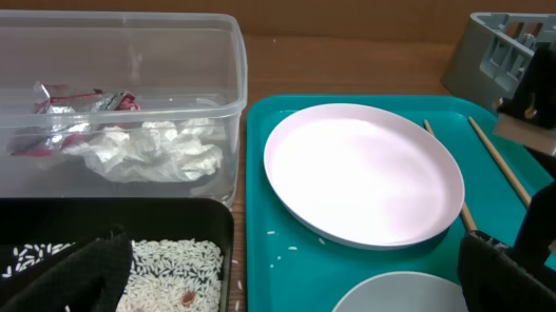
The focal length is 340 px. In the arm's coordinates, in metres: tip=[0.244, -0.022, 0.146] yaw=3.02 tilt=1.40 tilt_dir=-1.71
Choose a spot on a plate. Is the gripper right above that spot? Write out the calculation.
Plate: pixel (364, 175)
Spot straight below the gripper: below the picture
Gap right in the picture ≈ 0.082 m
Gap up in the picture ≈ 0.181 m
Picture right, in the arm's axes = (cos(yaw), sin(yaw)) = (cos(3.02), sin(3.02)) = (-0.993, 0.121)
Picture up, in the arm's axes = (-sin(yaw), cos(yaw)) = (-0.121, -0.993)
Move = gap right × picture right + gap up × picture up = 0.082 × (-0.993, 0.121) + 0.181 × (-0.121, -0.993) = (-0.103, -0.170) m
Goal = tip + move = (0.244, -0.022) + (-0.103, -0.170) = (0.141, -0.192) m
Distance to move = √((-0.103)² + (-0.170)²) = 0.199 m
Lined up (within 0.02 m)? 0.199 ≥ 0.02, so no
